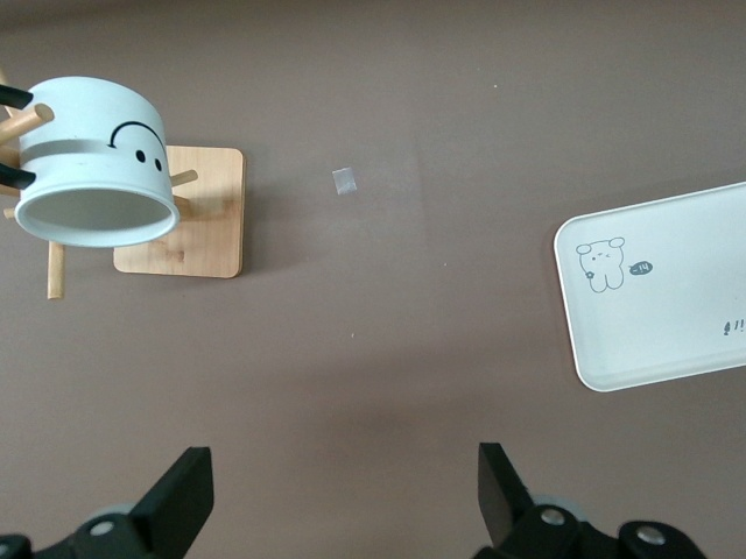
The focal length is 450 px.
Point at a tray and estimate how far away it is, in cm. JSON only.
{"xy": [664, 303], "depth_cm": 54.9}
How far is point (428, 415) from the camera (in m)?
0.57
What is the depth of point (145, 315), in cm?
57.5
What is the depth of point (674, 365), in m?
0.55
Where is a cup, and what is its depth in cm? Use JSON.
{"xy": [93, 163], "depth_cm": 27.4}
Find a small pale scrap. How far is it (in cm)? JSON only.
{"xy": [344, 181], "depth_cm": 55.8}
